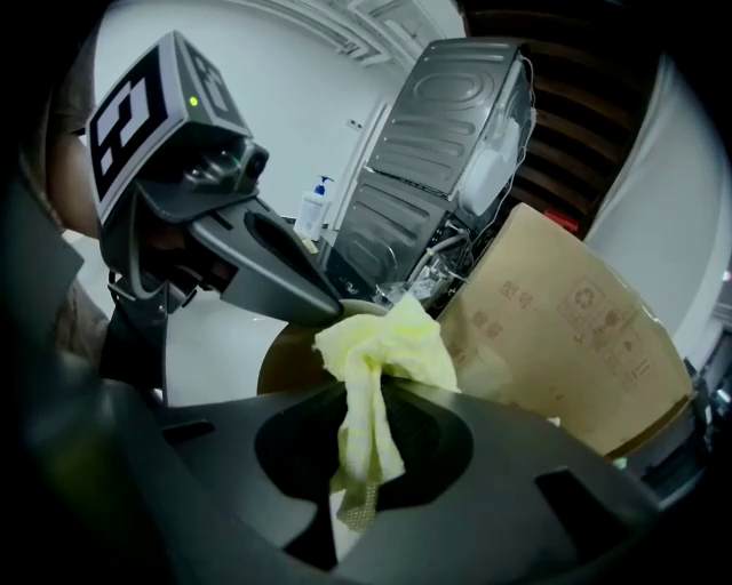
If I'm looking through this camera, how far away is pixel 345,307? A rough figure will do. Write numbers in words.
twelve centimetres

10 centimetres — is pixel 471,383 closer than that to the camera? Yes or no?
no

Estimate how far from the lens pixel 355,195 is. A rough figure will do. Write numbers in words.
eighty-one centimetres

Compared with pixel 315,152, is pixel 509,334 closer to the camera? Yes or no?
yes

What's the distance to pixel 301,141 from the camera position? A rough figure will do. Write numbers in words.
one hundred fifty centimetres

Distance of pixel 407,256 from the lens? A rough figure will do. Write numbers in words.
sixty-five centimetres

What's the spatial distance between pixel 355,195 and pixel 407,256? A rough figure will do. Write numbers in words.
forty-four centimetres

